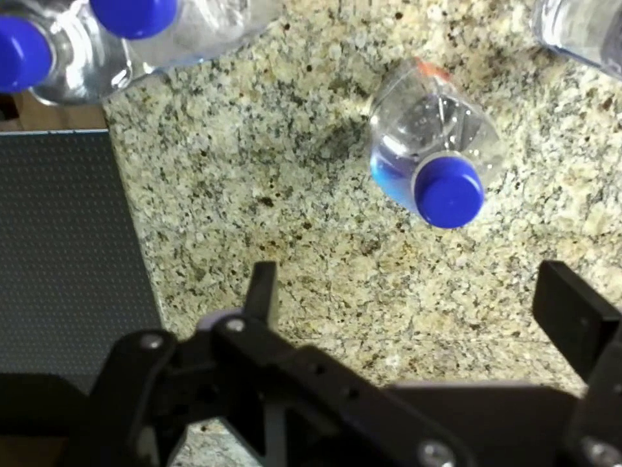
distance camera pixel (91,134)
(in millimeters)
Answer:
1350 mm.
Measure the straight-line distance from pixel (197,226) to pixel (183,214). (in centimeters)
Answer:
1.7 cm.
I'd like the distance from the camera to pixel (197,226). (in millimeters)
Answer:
444 mm.
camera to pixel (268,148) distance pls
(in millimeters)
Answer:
400 mm.
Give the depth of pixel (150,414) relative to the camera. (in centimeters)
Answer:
9.0 cm.
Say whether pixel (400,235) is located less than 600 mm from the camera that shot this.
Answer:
Yes.
